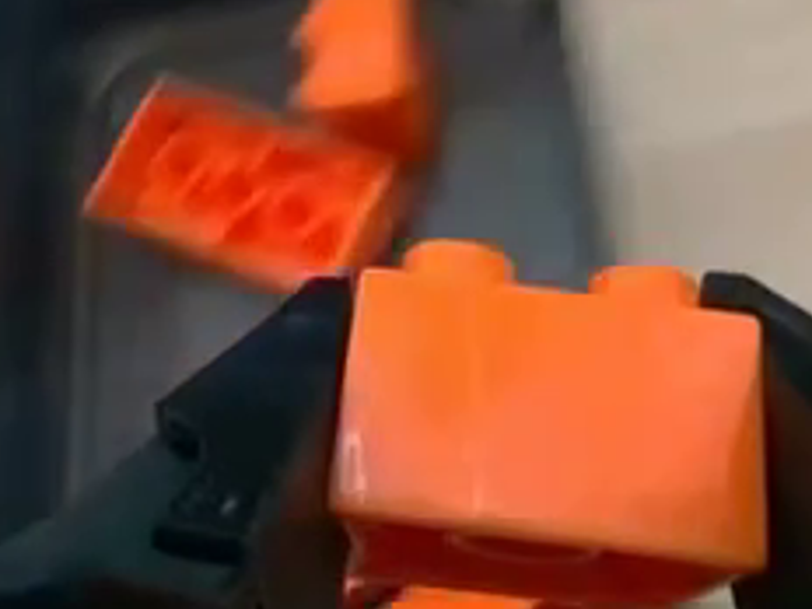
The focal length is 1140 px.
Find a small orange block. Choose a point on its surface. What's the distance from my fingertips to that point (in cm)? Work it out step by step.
Where the fingertips would meet: pixel (506, 349), depth ≈ 11.0 cm
Small orange block: pixel (246, 190), depth ≈ 26.3 cm
Ahead = object depth - fingertip depth = 26.3 - 11.0 = 15.3 cm
Right of the fingertips ≈ -4.6 cm
Down from the fingertips ≈ -1.0 cm
Total distance = √(ahead² + right² + down²) = √(15.3² + (-4.6)² + (-1.0)²) = 16.0 cm
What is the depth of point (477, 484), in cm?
8.2
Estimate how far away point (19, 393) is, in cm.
26.9
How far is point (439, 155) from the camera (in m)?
0.28
